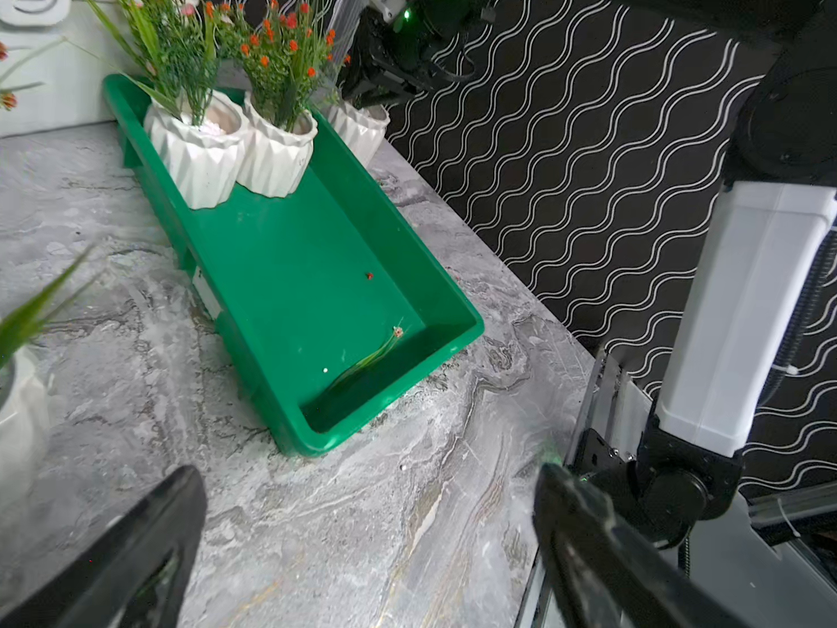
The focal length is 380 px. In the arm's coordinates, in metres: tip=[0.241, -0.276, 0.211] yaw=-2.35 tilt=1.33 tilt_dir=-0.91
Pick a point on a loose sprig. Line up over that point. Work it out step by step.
Loose sprig: pixel (366, 361)
Spot straight below the gripper: (204, 615)
Gap right in the picture ≈ 0.092 m
Gap up in the picture ≈ 0.185 m
Picture right, in the arm's axes = (cos(yaw), sin(yaw)) = (cos(-2.35), sin(-2.35)) = (-0.703, -0.711)
Picture up, in the arm's axes = (-sin(yaw), cos(yaw)) = (0.711, -0.703)
Move = gap right × picture right + gap up × picture up = 0.092 × (-0.703, -0.711) + 0.185 × (0.711, -0.703) = (0.067, -0.195) m
Target = tip + move = (0.241, -0.276) + (0.067, -0.195) = (0.308, -0.471) m
Distance to move = √(0.067² + (-0.195)²) = 0.206 m
Lined up already (within 0.02 m)? 0.206 ≥ 0.02, so no
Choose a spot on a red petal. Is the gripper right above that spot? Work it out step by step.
Red petal: pixel (369, 276)
Spot straight below the gripper: (204, 615)
Gap right in the picture ≈ 0.091 m
Gap up in the picture ≈ 0.295 m
Picture right, in the arm's axes = (cos(yaw), sin(yaw)) = (cos(-2.35), sin(-2.35)) = (-0.703, -0.711)
Picture up, in the arm's axes = (-sin(yaw), cos(yaw)) = (0.711, -0.703)
Move = gap right × picture right + gap up × picture up = 0.091 × (-0.703, -0.711) + 0.295 × (0.711, -0.703) = (0.146, -0.272) m
Target = tip + move = (0.241, -0.276) + (0.146, -0.272) = (0.387, -0.548) m
Distance to move = √(0.146² + (-0.272)²) = 0.309 m
Lined up (within 0.02 m)? 0.309 ≥ 0.02, so no
